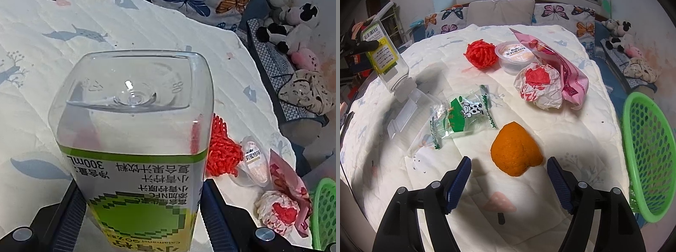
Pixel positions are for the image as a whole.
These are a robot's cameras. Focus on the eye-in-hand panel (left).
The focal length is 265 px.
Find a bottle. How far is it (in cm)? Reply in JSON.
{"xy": [138, 144], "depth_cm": 7.9}
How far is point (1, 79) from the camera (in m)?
0.246
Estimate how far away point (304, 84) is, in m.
1.026
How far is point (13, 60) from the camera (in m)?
0.266
